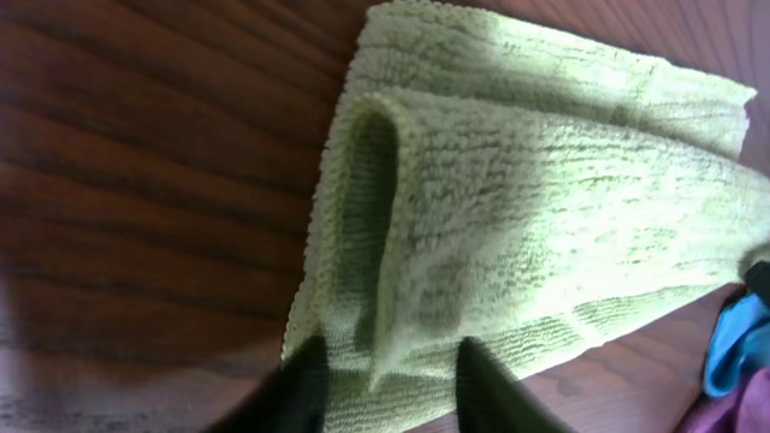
Give the end-effector-frame move to the green cloth at 542,206, all three parts.
A. right by 39 millimeters, down by 32 millimeters, forward by 18 millimeters
B. right by 39 millimeters, up by 32 millimeters, forward by 18 millimeters
C. left by 39 millimeters, up by 32 millimeters, forward by 18 millimeters
D. left by 39 millimeters, down by 32 millimeters, forward by 18 millimeters

B

